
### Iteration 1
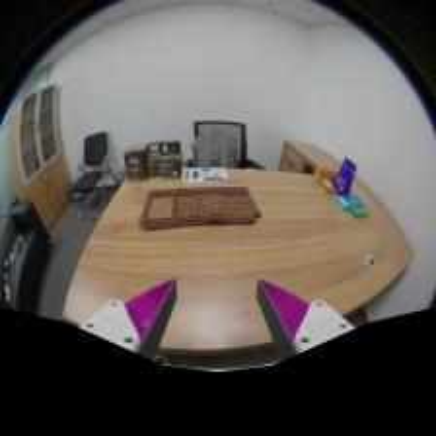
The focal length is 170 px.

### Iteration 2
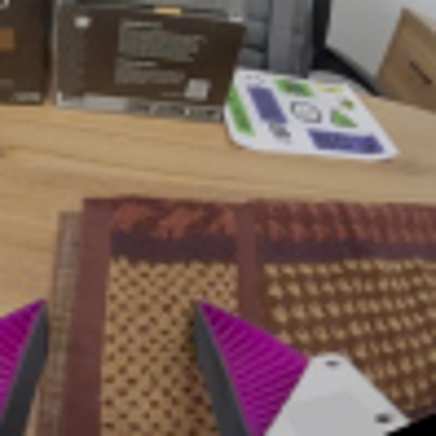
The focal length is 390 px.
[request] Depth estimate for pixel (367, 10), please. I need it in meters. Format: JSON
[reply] {"result_m": 1.497}
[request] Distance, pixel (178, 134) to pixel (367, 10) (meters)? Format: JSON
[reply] {"result_m": 1.643}
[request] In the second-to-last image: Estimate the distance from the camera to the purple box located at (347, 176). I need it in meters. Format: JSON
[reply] {"result_m": 0.647}
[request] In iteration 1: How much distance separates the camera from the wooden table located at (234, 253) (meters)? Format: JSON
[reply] {"result_m": 0.425}
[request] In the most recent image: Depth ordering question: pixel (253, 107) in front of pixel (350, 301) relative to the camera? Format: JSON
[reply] {"result": false}
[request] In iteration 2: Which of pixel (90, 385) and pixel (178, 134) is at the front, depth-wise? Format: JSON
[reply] {"result": "pixel (90, 385)"}
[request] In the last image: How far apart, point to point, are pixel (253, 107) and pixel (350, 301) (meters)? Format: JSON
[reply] {"result_m": 0.215}
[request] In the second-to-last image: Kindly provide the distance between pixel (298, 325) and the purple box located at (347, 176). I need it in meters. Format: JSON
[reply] {"result_m": 0.869}
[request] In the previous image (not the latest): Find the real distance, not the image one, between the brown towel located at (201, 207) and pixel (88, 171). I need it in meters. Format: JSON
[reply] {"result_m": 1.896}
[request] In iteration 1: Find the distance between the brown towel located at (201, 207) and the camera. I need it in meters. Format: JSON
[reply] {"result_m": 0.530}
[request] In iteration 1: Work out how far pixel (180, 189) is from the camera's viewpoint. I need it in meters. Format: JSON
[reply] {"result_m": 0.603}
